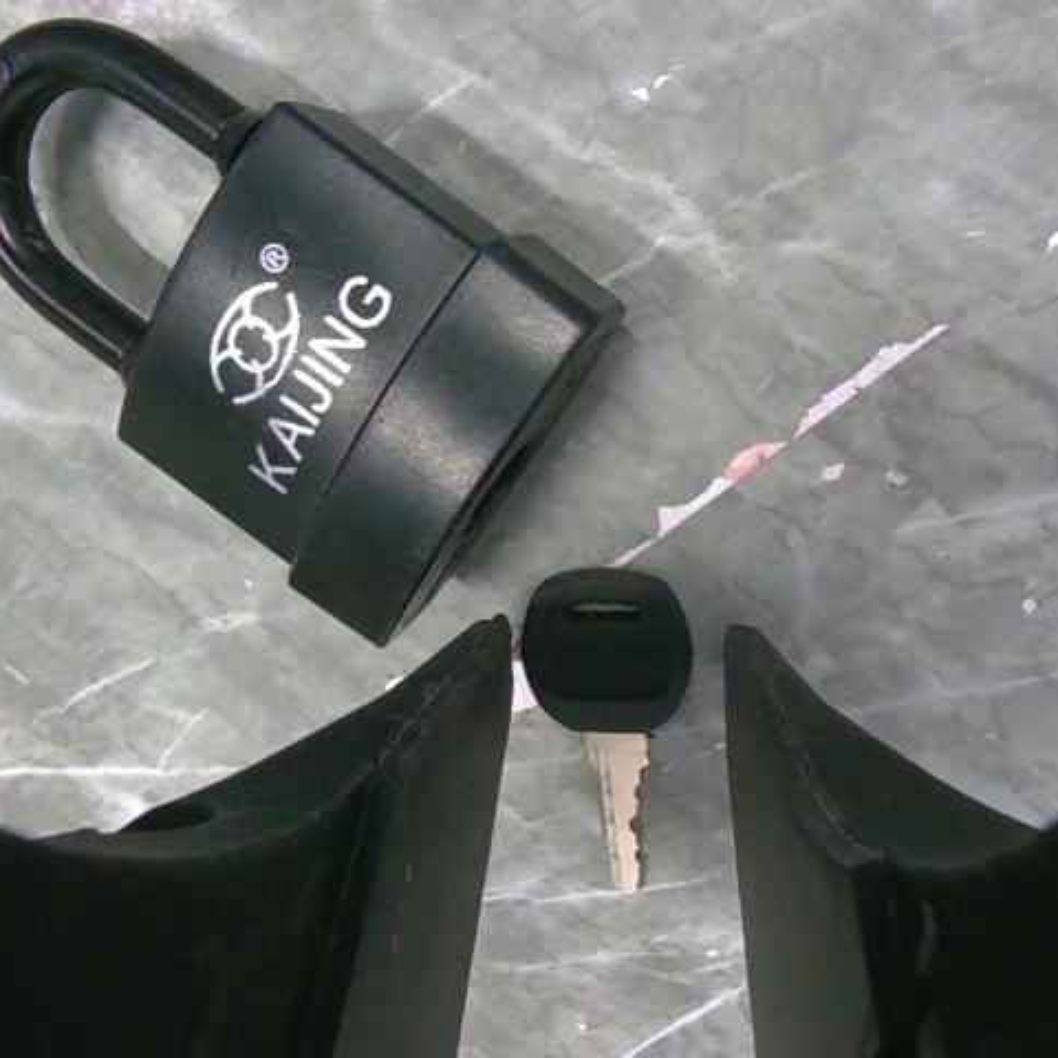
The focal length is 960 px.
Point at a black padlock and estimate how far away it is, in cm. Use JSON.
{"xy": [362, 351], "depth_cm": 11.6}
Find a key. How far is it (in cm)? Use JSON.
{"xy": [602, 627], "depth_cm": 14.6}
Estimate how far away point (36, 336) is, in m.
0.150
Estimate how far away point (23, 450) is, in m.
0.158
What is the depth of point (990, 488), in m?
0.139
